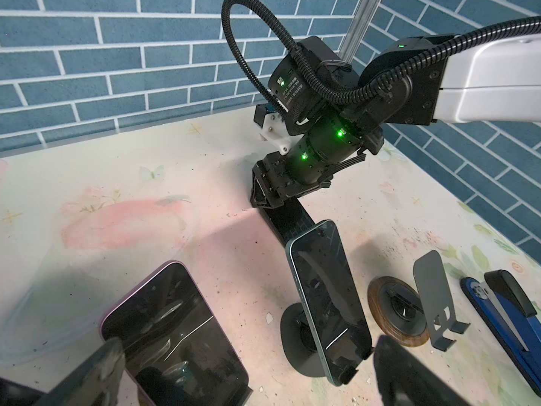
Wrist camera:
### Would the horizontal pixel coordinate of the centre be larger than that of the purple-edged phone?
yes

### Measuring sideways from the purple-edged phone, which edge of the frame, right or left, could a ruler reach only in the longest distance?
right

